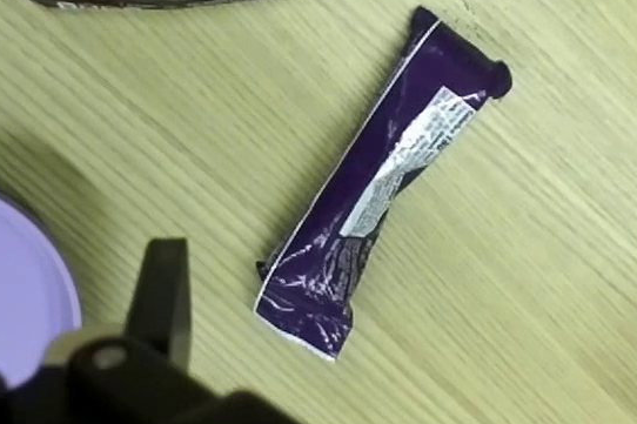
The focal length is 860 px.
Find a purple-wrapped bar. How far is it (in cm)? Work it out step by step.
Position in the image: (447, 79)
Edge pixels: (280, 332), (467, 42)
Size in pixels = √((467 − 280)² + (332 − 42)²) = 345 px
Actual size ≈ 14.2 cm
Distance from the camera = focal length × actual size ÷ size in pixels = 860 × 14.2 ÷ 345 = 35.4 cm
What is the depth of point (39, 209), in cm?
36.6
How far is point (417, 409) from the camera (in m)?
0.395
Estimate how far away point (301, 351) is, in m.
0.386
